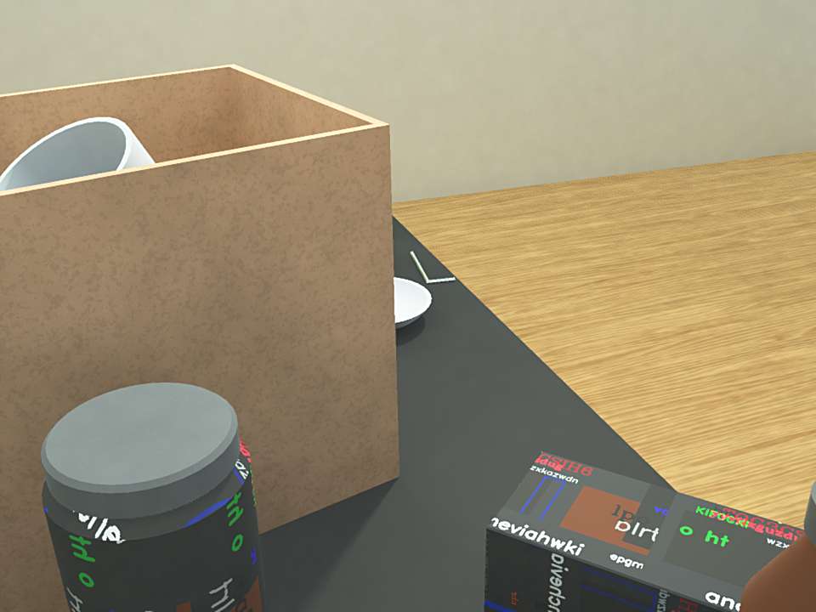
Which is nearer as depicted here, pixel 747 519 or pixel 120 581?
pixel 120 581

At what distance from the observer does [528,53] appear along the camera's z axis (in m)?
3.08

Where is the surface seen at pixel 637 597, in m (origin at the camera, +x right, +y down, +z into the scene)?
(0.095, 0.120, 0.362)

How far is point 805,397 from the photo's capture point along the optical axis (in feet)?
6.42

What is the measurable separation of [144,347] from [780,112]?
11.737 ft

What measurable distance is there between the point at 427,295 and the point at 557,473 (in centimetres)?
32.8

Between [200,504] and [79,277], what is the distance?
0.427 feet

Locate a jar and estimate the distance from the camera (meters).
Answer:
(153, 504), 0.305 meters

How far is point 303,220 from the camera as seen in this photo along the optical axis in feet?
1.44

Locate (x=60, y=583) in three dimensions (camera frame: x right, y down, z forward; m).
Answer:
(-0.173, 0.138, 0.439)

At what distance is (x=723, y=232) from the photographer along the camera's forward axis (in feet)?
9.34

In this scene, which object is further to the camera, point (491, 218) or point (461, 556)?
point (491, 218)

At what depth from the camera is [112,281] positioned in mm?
397

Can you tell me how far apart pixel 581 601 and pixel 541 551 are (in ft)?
0.09

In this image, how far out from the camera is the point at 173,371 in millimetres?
431

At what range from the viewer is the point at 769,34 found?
131.76 inches

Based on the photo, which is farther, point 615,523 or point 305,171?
point 305,171

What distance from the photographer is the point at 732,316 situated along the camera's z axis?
231.3 centimetres
